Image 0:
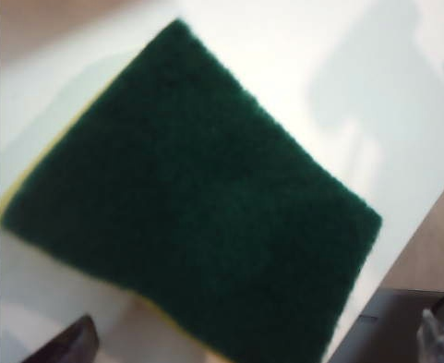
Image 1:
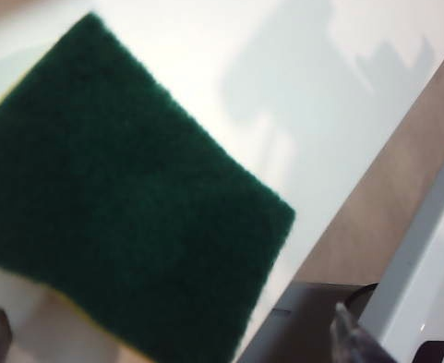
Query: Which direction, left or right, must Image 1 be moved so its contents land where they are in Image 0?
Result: right
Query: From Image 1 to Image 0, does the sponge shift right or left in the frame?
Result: right
